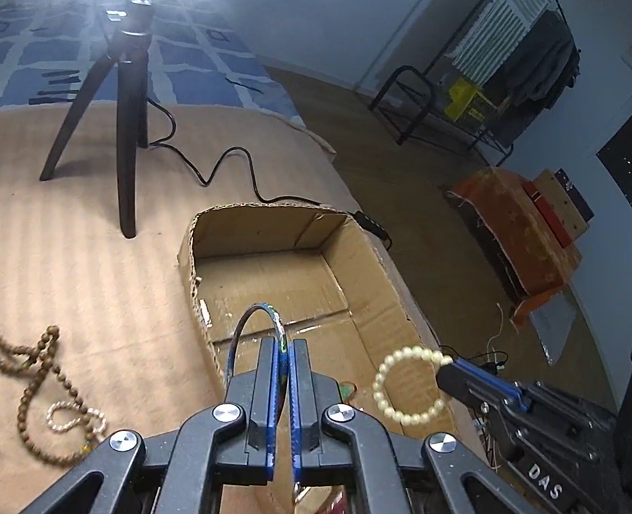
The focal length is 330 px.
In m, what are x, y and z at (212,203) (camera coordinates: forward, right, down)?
(0.343, -0.111, -0.059)

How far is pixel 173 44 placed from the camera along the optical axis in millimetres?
571

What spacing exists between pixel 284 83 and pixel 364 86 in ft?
2.34

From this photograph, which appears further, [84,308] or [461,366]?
[84,308]

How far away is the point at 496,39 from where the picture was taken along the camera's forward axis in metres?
1.40

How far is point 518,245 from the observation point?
1.36 metres

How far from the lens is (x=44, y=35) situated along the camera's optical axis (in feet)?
1.27

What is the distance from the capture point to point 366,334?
326 mm

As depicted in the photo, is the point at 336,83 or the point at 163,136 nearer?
the point at 163,136

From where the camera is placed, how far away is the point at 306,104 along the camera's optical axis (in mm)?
1477

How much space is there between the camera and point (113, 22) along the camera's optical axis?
15.8 centimetres

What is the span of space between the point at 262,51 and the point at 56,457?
6.022ft

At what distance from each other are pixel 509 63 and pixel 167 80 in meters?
2.14

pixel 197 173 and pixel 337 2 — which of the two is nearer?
pixel 197 173

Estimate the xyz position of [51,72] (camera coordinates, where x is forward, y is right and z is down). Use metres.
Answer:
(0.344, -0.419, -0.311)

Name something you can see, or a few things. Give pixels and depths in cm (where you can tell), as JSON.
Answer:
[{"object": "open cardboard box", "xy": [344, 247], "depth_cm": 34.3}, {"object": "long brown bead necklace", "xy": [32, 389]}, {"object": "ring-light tripod", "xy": [130, 103]}, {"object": "small pearl strand", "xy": [76, 416]}, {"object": "thin blue bangle", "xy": [250, 315]}]

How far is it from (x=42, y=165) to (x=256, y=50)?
1.58 m

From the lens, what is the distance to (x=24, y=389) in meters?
0.15
